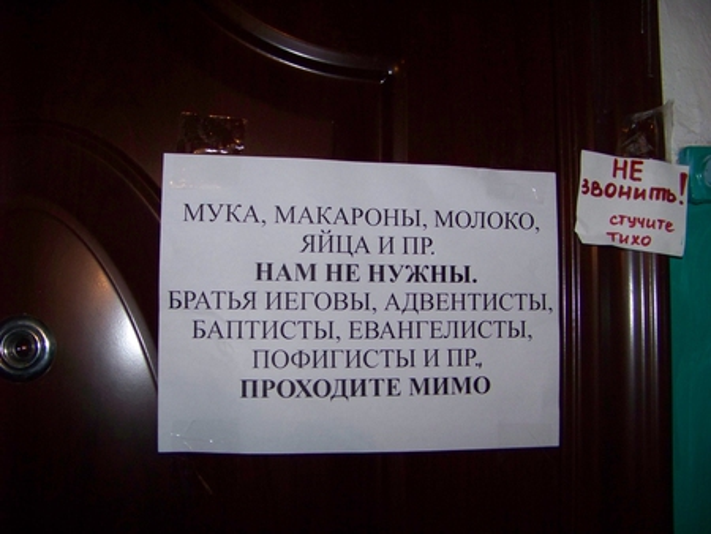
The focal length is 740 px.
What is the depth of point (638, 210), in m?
0.576
